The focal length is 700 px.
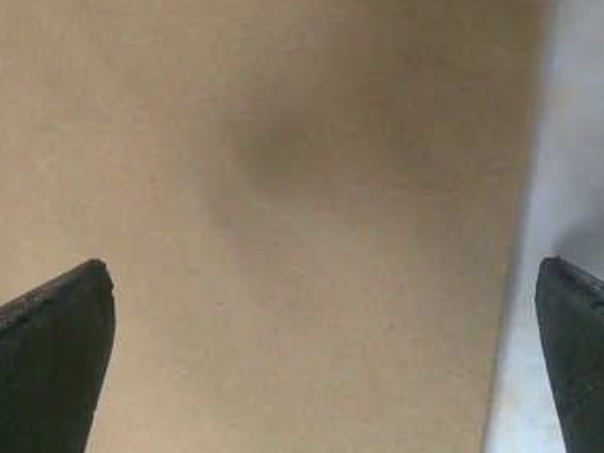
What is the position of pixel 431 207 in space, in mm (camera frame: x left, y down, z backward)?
(-29, -4, -153)

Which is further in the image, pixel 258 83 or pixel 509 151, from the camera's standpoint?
pixel 258 83

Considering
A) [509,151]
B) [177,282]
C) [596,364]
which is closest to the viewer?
[596,364]

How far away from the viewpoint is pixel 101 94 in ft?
0.607

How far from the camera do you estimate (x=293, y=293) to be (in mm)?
180

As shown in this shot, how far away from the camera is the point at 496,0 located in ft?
0.428

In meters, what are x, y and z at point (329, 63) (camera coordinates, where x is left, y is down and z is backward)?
(-0.006, -0.036, -0.152)

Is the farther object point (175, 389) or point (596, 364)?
point (175, 389)

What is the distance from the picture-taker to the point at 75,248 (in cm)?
21.2

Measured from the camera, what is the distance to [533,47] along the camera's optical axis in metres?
0.131

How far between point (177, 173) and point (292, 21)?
0.054 meters

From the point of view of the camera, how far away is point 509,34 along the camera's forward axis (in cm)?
13.2

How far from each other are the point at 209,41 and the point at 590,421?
11.4 cm

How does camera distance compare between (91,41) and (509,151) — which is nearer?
(509,151)

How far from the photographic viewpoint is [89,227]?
0.675ft

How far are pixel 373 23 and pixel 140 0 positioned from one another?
61mm

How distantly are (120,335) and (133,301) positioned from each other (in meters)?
0.015

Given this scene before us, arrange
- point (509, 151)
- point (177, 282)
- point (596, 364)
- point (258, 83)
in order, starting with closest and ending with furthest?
point (596, 364) < point (509, 151) < point (258, 83) < point (177, 282)

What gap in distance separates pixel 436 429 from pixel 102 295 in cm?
8.8

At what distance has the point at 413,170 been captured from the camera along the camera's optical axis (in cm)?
15.2

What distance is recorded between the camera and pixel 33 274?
0.741ft

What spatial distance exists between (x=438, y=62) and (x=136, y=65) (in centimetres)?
7.8

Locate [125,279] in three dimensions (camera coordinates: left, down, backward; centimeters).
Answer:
(5.1, 1.5, -20.7)
